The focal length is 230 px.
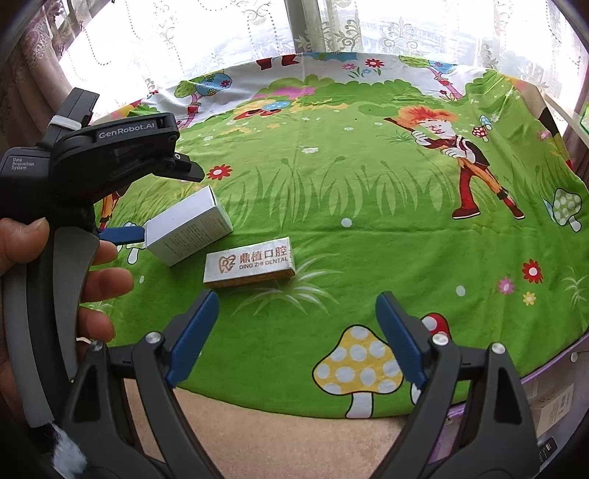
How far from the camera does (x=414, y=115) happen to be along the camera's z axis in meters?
0.311

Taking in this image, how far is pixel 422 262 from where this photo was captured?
0.172m

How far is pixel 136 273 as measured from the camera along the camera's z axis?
8.43 inches

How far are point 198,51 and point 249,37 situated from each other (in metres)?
0.144

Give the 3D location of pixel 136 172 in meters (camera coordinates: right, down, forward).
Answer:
(-0.103, -0.037, 0.115)

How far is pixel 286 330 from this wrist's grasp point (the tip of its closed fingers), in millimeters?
53

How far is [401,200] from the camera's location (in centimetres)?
21.3

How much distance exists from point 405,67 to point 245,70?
1.272ft

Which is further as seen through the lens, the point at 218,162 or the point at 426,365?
the point at 218,162

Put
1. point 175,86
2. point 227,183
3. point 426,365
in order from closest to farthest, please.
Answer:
point 426,365, point 227,183, point 175,86

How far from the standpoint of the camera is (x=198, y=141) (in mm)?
367

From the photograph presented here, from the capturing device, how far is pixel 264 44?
0.430m

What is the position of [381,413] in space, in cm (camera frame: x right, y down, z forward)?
(6.0, 13.0, 11.3)

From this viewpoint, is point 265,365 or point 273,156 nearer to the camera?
point 265,365

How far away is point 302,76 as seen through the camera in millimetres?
437

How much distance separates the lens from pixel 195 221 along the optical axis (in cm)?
19.3

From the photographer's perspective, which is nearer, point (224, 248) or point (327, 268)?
point (327, 268)

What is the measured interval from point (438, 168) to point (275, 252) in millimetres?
214

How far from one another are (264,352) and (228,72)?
1.974ft

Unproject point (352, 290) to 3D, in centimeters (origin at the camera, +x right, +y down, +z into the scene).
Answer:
(4.3, 4.8, 17.1)

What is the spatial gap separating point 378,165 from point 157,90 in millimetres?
623

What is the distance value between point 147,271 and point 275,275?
15.7 centimetres

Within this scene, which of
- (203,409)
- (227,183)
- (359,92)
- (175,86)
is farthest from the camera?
(175,86)

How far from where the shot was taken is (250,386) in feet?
0.455

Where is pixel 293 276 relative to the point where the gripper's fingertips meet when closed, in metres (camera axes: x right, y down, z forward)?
(-0.005, 0.003, 0.057)

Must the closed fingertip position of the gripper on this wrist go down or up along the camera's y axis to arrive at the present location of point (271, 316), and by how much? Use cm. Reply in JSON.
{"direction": "down", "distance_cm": 3.2}

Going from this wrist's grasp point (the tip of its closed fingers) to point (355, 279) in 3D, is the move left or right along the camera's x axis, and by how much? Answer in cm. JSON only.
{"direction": "right", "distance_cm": 4.6}
